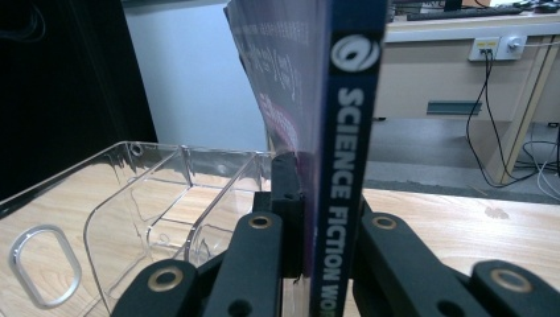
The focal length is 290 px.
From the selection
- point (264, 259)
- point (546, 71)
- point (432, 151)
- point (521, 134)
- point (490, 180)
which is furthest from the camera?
point (432, 151)

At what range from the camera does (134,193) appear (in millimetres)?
269

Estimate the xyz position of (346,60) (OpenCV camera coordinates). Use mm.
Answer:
(10, -14, 41)

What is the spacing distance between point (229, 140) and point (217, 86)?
0.329 m

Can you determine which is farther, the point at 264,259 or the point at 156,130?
the point at 156,130

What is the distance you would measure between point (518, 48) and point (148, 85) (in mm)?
1779

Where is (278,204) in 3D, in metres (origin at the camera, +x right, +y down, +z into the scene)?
(0.000, 0.013, 0.082)

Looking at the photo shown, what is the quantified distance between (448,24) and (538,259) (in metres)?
1.166

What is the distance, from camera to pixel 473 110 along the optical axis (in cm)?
127.2

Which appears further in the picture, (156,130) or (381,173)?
(156,130)

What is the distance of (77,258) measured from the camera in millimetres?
273

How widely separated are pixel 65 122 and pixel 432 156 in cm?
196.5

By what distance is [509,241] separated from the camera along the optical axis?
0.322 meters

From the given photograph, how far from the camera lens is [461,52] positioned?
117.5cm

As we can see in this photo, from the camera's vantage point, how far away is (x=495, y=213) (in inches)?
14.30

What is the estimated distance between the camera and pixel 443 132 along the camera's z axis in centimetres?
191.8

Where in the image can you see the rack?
[151,218]

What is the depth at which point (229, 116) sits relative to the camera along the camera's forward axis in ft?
5.401
